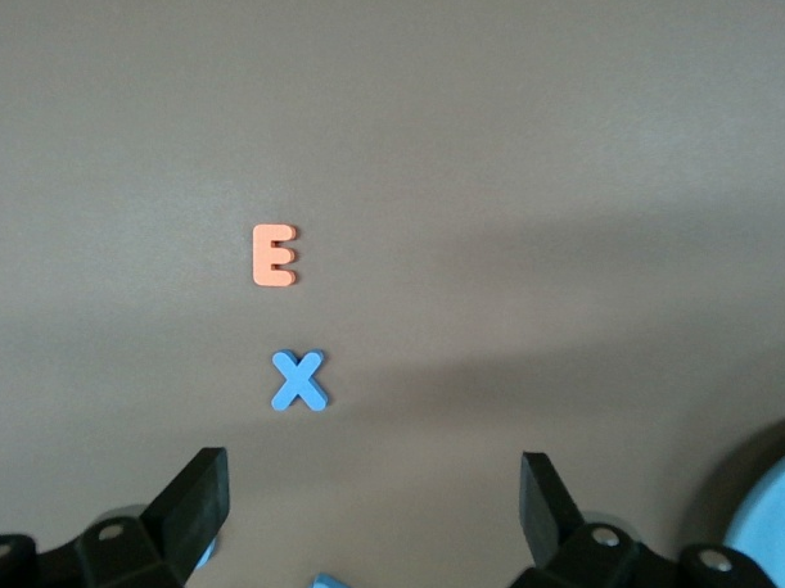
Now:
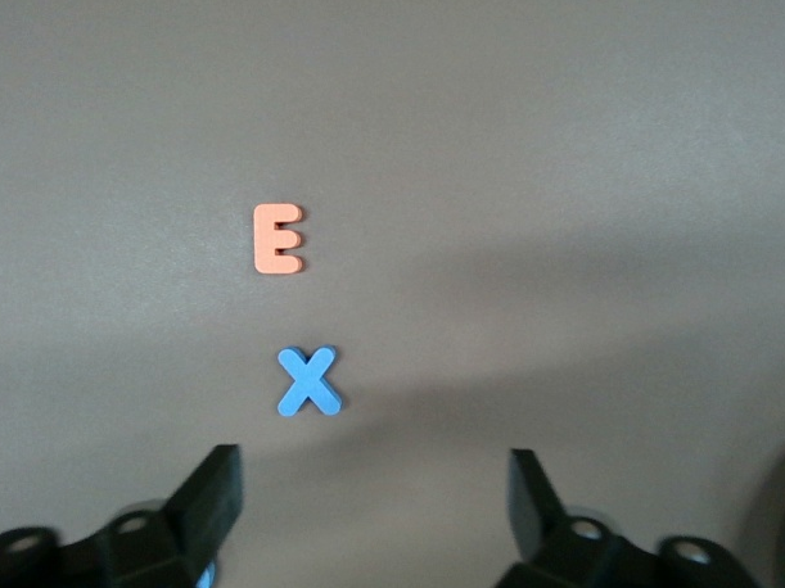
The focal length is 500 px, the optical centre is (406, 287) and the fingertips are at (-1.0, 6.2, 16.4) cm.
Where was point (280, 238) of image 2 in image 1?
[276, 254]
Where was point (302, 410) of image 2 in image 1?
[292, 405]
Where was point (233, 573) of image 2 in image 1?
[231, 540]
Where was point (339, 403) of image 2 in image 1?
[325, 401]
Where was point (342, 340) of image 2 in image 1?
[331, 344]
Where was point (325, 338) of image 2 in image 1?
[315, 343]
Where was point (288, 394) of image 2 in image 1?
[280, 391]
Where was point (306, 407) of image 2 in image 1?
[296, 403]
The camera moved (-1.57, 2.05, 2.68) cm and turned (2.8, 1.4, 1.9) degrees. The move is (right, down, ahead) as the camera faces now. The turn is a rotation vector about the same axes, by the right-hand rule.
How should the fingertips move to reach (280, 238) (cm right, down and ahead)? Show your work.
Match in image 1: (276, 254)
Lens distortion: small
Without the rotation = (276, 254) rotated by (-2.8, -1.4, -1.9) degrees = (262, 283)
Parallax in y = 283 - 238 = 45 px
Pixels from centre = 283 - 287 = -4 px
Depth = (focal length * move down - pixels from centre * move ahead) / parallax = (500 * 2.05 - (-4) * 2.68) / 45 = (1025 - (-10.72)) / 45 = 1035.72 / 45 = 23.0 cm
Right of the camera = (x - centre x) * depth / focal length = (280 - 406) * 23.0 / 500 = -5.8 cm
Down from the camera = (y - centre y) * depth / focal length = (238 - 287) * 23.0 / 500 = -2.3 cm
From the fingertips = (right, down, depth) - fingertips = (-5.8, -2.3, 23.0) - (-1.0, 6.2, 16.4) = (-4.8, -8.5, 6.6) cm
If I closed now, would that point be between the fingertips? no
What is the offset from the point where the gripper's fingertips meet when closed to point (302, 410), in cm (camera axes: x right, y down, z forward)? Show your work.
Match in image 1: (292, 405)
Lens distortion: small
Without the rotation = (292, 405) rotated by (-2.8, -1.4, -1.9) degrees = (282, 436)
Parallax in y = 436 - 410 = 26 px
Pixels from centre = 436 - 287 = 149 px
Depth = (focal length * move down - pixels from centre * move ahead) / parallax = (500 * 2.05 - 149 * 2.68) / 26 = (1025 - 399.32) / 26 = 625.68 / 26 = 24.1 cm
Right of the camera = (x - centre x) * depth / focal length = (302 - 406) * 24.1 / 500 = -5.0 cm
Down from the camera = (y - centre y) * depth / focal length = (410 - 287) * 24.1 / 500 = 5.9 cm
From the fingertips = (right, down, depth) - fingertips = (-5.0, 5.9, 24.1) - (-1.0, 6.2, 16.4) = (-4.0, -0.3, 7.7) cm
If I closed now, would that point be between the fingertips? no
